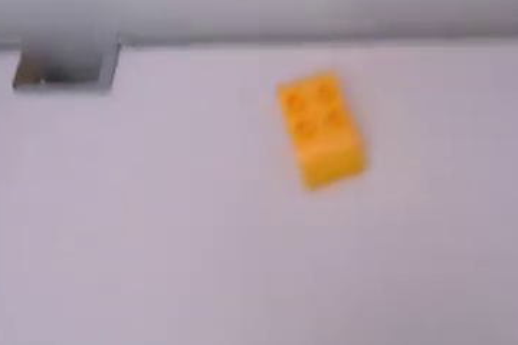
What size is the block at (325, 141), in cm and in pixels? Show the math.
Physical span ≈ 5.6 cm
Opposite edges: (307, 78), (337, 179)
Span in pixels = sqrt((337 - 307)^2 + (179 - 78)^2) = 105 px
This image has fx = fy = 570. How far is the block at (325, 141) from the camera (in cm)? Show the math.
Depth = focal length * physical span / span in pixels = 570 * 5.6 / 105 = 30.4 cm
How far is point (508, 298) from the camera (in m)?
0.26
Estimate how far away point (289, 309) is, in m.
0.27
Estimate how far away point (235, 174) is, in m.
0.30
